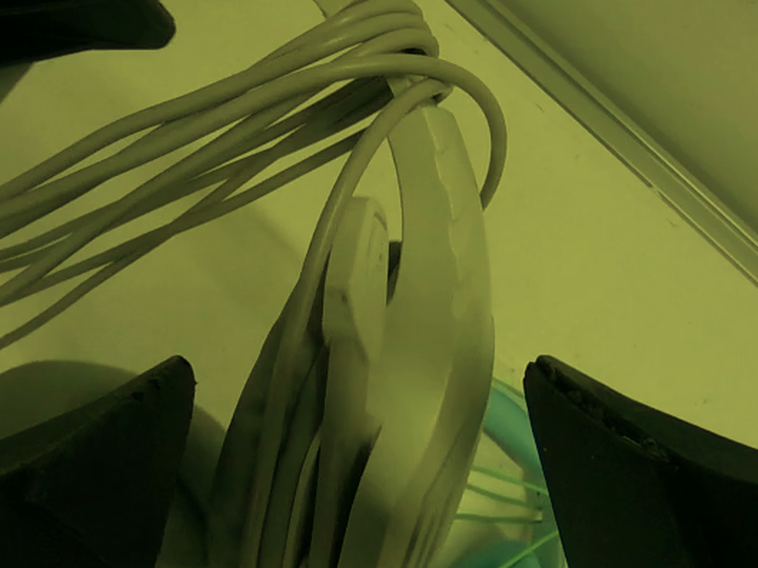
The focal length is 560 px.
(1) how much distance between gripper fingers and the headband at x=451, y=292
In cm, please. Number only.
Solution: 4.1
